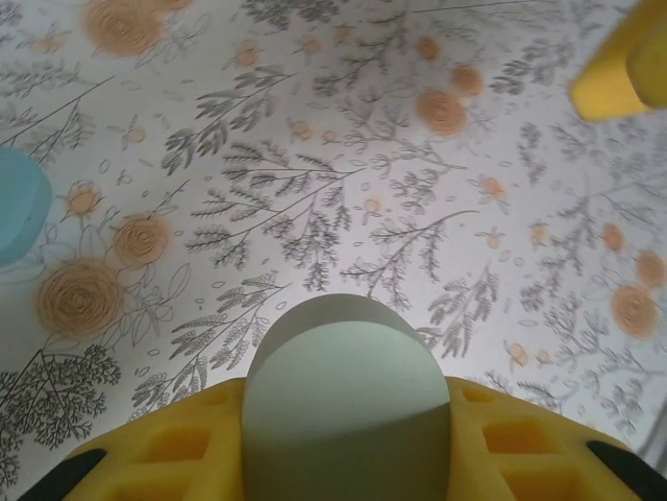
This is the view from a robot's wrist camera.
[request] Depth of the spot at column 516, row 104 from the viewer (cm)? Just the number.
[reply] 31.9
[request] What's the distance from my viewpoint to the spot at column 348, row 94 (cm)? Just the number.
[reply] 28.3
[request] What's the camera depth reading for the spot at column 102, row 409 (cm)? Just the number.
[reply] 19.8
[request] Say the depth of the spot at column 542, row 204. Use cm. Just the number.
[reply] 29.9
